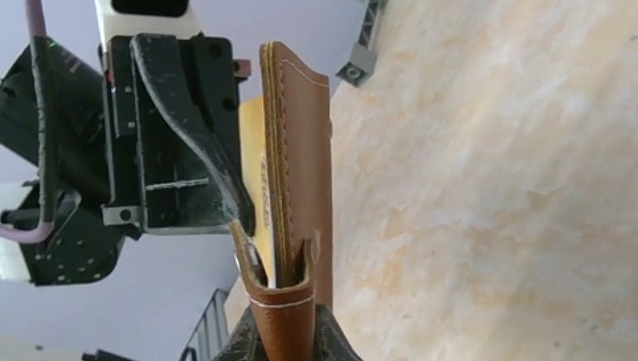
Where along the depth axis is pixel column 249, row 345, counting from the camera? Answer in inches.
4.2 in, roughly.
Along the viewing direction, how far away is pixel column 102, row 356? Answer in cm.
Depth: 51.1 cm.
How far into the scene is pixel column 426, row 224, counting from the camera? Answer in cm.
About 39.9 cm.
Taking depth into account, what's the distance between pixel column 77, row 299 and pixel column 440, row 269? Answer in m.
Roughly 0.607 m.
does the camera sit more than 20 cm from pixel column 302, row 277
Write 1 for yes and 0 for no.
0
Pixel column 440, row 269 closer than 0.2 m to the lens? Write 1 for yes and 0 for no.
0
